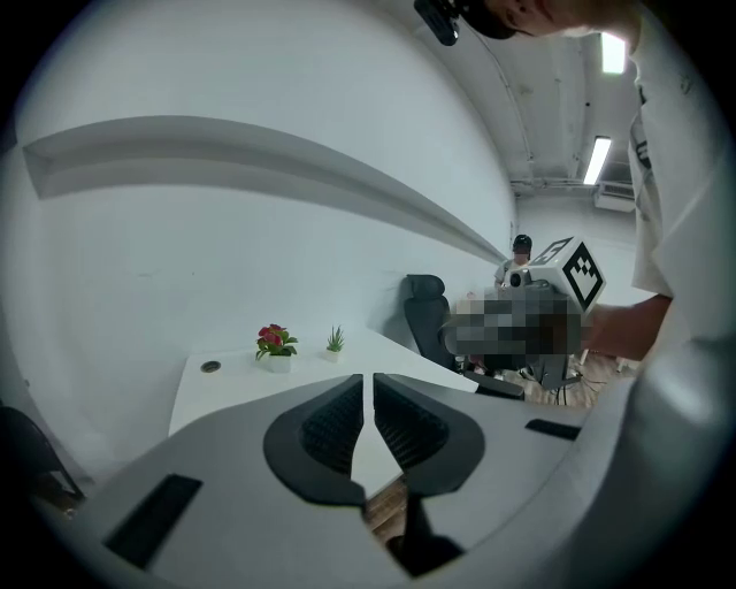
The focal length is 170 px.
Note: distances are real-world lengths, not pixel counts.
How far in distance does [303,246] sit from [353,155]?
389 millimetres

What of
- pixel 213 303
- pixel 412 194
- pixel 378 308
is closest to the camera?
pixel 213 303

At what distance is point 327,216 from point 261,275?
350 mm

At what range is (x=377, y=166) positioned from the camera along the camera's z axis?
598 millimetres

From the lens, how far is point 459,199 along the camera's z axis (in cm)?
107.8

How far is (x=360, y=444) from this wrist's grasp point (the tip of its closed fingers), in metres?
0.323

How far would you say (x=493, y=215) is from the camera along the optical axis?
1.752m

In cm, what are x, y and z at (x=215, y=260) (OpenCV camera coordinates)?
(-50.1, -10.6, 45.6)

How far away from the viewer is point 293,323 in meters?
0.682

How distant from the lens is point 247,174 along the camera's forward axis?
0.452m

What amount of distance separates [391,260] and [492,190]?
187.9cm

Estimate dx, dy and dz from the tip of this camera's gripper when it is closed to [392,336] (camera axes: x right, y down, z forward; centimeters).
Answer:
(15.2, 23.6, 100.7)

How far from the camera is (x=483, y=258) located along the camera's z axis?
2.104 meters

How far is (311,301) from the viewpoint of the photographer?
0.713 metres

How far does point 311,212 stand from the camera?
0.630 m

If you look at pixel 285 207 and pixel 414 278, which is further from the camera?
pixel 414 278

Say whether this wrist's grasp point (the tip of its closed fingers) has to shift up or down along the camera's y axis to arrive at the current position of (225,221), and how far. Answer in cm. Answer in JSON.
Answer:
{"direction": "up", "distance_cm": 28.8}

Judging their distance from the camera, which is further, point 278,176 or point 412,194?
point 412,194

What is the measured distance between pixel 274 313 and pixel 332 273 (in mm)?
297

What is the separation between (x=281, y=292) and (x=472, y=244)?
193.6 cm

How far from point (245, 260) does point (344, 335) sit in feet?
1.727

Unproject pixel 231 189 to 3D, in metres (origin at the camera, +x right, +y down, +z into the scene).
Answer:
(-0.451, -0.343, 0.434)

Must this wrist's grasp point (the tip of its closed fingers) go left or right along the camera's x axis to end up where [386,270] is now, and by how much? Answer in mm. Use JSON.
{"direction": "right", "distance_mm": 96}

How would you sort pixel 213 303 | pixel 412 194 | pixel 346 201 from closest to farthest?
pixel 213 303 < pixel 346 201 < pixel 412 194

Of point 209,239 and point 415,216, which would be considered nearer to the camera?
point 209,239

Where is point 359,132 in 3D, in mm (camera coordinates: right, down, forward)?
(-34, -606, 517)

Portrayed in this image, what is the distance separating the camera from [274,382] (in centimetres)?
43.3
